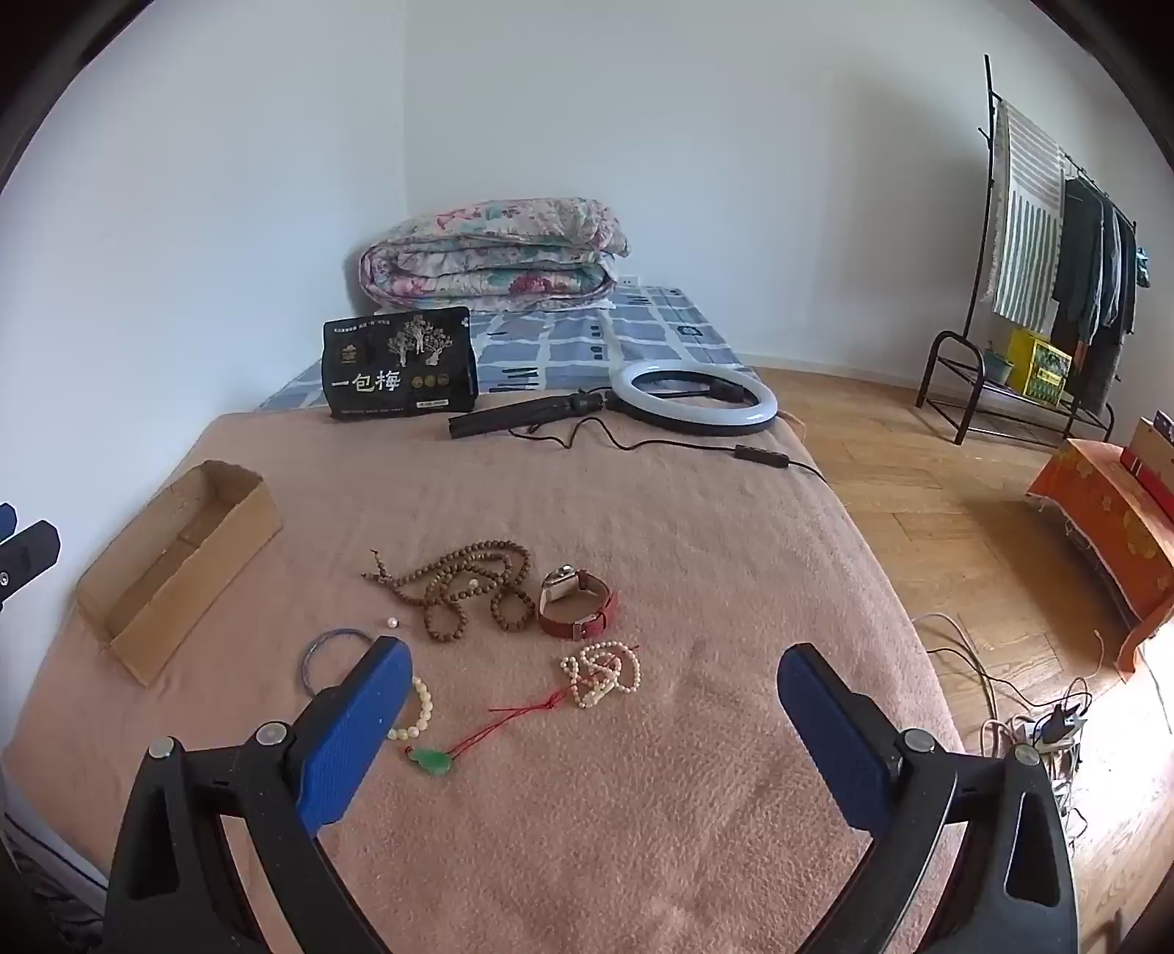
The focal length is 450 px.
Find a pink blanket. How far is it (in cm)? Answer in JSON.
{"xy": [670, 816], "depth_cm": 22.1}
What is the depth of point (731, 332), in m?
1.648
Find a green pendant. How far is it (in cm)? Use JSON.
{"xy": [430, 759], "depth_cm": 24.5}
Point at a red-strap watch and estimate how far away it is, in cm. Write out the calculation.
Position in the image: (564, 581)
Endpoints: (540, 596), (615, 611)
Size in pixels = √((615 - 540)² + (611 - 596)²) = 76 px
Actual size ≈ 6.0 cm
Distance = focal length × actual size / size in pixels = 450 × 6.0 / 76 = 35.5 cm
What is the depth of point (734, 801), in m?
0.225
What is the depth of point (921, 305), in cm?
147.0
